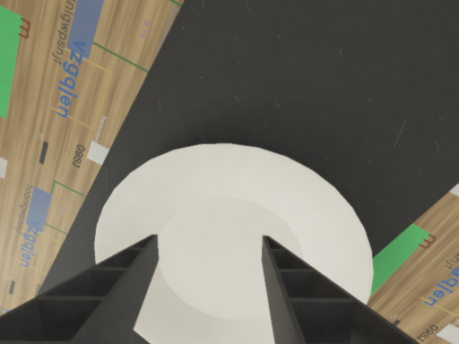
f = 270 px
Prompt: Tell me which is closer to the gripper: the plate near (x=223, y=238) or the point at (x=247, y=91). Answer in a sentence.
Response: The plate near (x=223, y=238) is the closer one.

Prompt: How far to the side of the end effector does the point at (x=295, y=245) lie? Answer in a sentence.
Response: I'd say 64 mm right.

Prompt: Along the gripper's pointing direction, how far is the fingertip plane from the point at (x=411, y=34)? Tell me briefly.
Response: Around 50 mm to go.

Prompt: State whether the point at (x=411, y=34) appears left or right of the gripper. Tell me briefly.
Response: Right for the point at (x=411, y=34).

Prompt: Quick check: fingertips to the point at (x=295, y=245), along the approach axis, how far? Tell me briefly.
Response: Approximately 68 mm.

